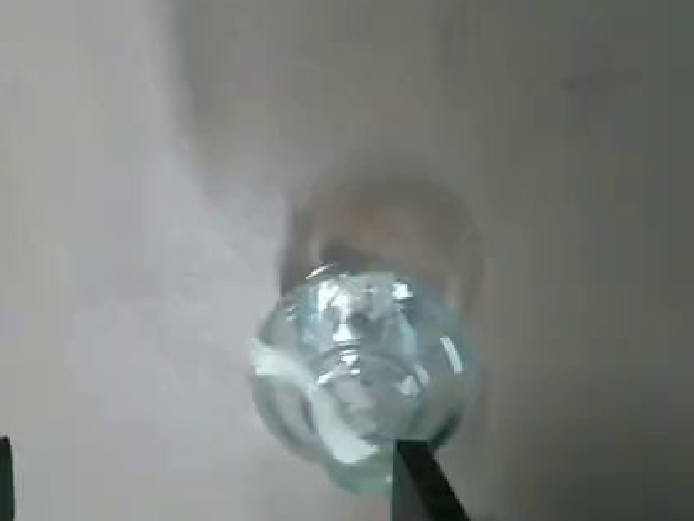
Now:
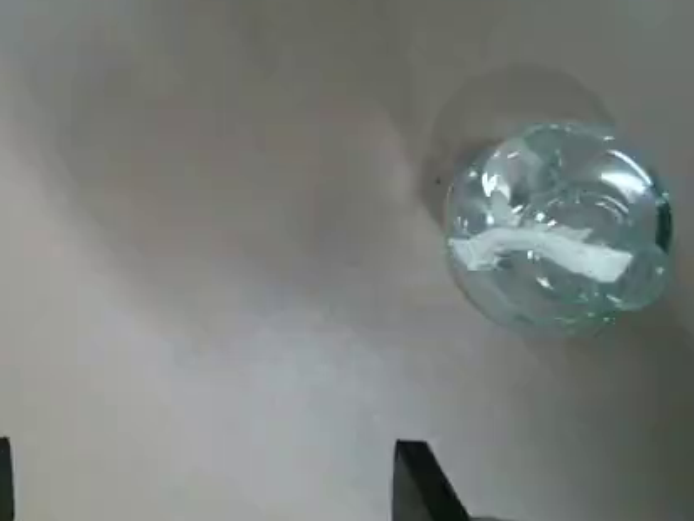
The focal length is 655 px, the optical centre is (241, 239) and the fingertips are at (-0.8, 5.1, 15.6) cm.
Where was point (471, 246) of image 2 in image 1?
[262, 354]
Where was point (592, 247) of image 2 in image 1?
[344, 425]
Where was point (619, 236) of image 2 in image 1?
[393, 420]
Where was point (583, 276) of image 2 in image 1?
[327, 446]
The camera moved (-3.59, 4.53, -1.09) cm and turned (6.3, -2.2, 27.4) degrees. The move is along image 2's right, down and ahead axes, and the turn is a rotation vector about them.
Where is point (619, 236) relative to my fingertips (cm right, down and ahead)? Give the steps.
Same point in image 1: (393, 420)
Lens distortion: small
Without the rotation = (393, 420) rotated by (-6.3, 2.2, -27.4) degrees = (511, 398)
Disparity in y = 398 - 236 = 162 px
Pixels from centre = 398 - 239 = 159 px
Depth = (focal length · move down - pixels from centre · move ahead) / disparity = (655 · 4.53 - 159 · (-1.09)) / 162 = (2967.15 - (-173.31)) / 162 = 3140.46 / 162 = 19.4 cm
Right of the camera = (x - centre x) · depth / focal length = (619 - 241) · 19.4 / 655 = 11.2 cm
Down from the camera = (y - centre y) · depth / focal length = (236 - 239) · 19.4 / 655 = -0.1 cm
From the fingertips = (right, down, depth) - fingertips = (11.2, -0.1, 19.4) - (-0.8, 5.1, 15.6) = (12.0, -5.2, 3.8) cm
Between the fingers? no
